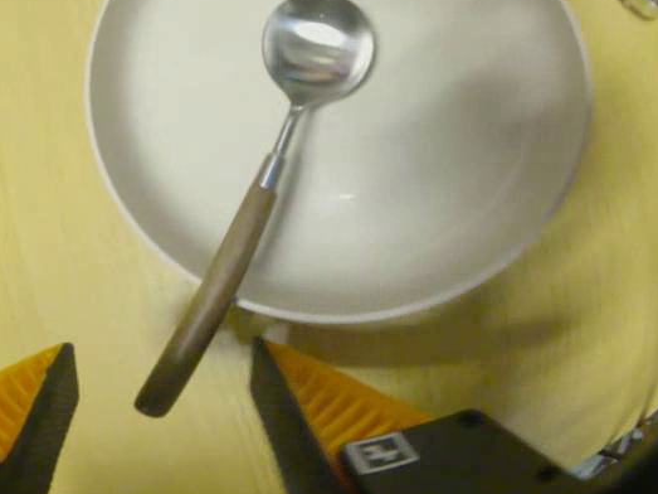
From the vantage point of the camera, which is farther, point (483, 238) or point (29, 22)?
point (29, 22)

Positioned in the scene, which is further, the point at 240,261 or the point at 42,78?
the point at 42,78

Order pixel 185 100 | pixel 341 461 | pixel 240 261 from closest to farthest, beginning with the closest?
pixel 341 461 → pixel 240 261 → pixel 185 100

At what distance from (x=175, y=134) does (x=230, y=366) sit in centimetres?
13.1

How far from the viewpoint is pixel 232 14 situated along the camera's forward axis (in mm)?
162

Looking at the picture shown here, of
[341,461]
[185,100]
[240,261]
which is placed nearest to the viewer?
[341,461]

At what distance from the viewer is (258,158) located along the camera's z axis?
0.563ft

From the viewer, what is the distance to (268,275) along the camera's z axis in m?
0.17

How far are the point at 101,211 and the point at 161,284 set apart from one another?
5.7cm

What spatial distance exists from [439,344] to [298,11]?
17.0cm

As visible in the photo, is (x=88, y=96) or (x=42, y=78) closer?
(x=88, y=96)

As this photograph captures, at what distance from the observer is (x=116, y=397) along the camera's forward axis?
0.21 metres

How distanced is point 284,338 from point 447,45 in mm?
160

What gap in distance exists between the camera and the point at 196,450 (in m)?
0.20

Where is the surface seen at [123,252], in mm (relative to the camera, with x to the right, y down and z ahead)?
(-104, 5, 194)

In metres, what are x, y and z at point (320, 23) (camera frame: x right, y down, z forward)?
(0.004, -0.103, 0.149)

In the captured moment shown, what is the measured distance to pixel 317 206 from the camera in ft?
0.56

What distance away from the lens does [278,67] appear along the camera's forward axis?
0.15 meters

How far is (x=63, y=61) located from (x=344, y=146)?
0.18m

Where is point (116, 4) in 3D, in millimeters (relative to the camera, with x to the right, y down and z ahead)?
(-92, -134, 145)

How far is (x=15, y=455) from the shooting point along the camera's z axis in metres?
0.06

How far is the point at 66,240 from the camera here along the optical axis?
0.20 meters

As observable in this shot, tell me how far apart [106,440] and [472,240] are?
246mm
